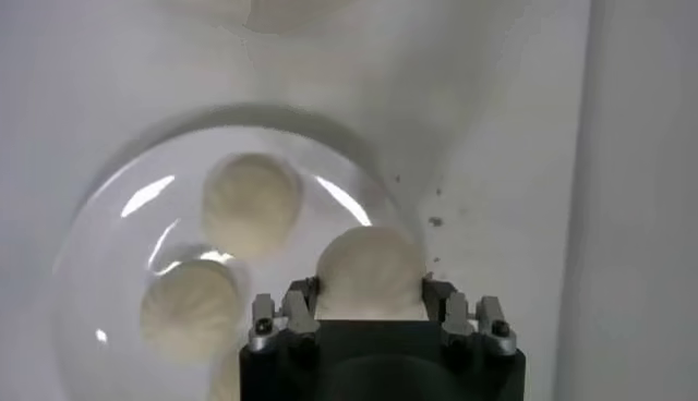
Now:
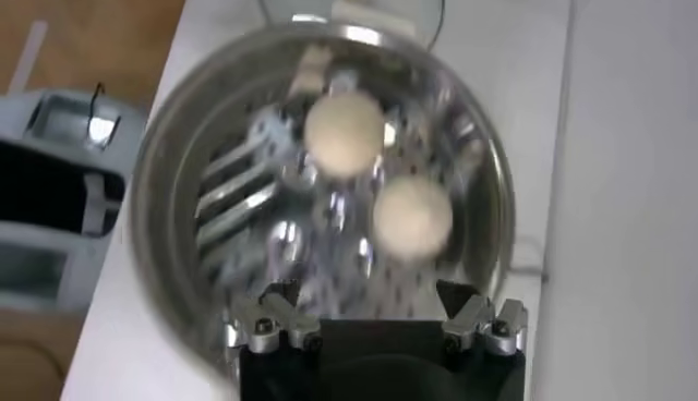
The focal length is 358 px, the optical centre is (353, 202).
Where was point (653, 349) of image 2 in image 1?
out of view
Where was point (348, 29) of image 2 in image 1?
out of view
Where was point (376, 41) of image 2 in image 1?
out of view
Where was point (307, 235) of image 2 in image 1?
out of view
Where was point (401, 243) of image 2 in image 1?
out of view
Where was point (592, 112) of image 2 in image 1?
out of view
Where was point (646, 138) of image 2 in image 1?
out of view
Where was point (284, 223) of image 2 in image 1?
out of view
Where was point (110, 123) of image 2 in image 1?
out of view
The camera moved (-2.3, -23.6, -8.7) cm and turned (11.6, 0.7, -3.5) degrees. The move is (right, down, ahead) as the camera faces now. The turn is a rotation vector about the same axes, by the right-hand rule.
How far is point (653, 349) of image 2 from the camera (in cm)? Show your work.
In image 1: out of view, so can't triangulate
Estimated depth: about 51.6 cm
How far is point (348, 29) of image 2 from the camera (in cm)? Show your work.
In image 1: out of view, so can't triangulate
Estimated depth: about 30.3 cm
